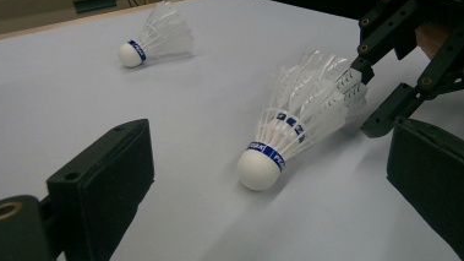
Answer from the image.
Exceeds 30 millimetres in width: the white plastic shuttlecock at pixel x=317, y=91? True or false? true
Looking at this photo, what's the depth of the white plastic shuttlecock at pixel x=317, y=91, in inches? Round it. 7 inches, roughly.
